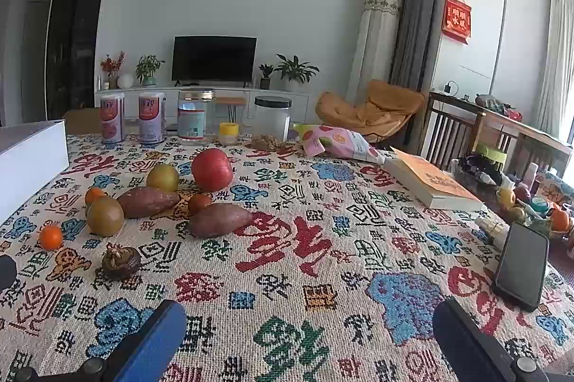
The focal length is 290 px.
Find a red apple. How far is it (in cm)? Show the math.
Pixel: (212, 171)
Edge pixels: (202, 151), (221, 189)
Size in pixels = sqrt((221 - 202)**2 + (189 - 151)**2) = 42 px
Physical size ~ 6.3 cm
Depth = focal length * physical size / size in pixels = 290 * 6.3 / 42 = 43.5 cm
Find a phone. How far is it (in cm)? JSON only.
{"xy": [520, 273], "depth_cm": 31.6}
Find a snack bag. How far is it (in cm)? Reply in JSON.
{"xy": [341, 143], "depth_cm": 64.1}
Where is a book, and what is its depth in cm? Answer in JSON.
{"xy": [433, 188], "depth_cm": 49.5}
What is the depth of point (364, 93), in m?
2.683
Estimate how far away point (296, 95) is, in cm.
280.4
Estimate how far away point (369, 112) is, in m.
2.302
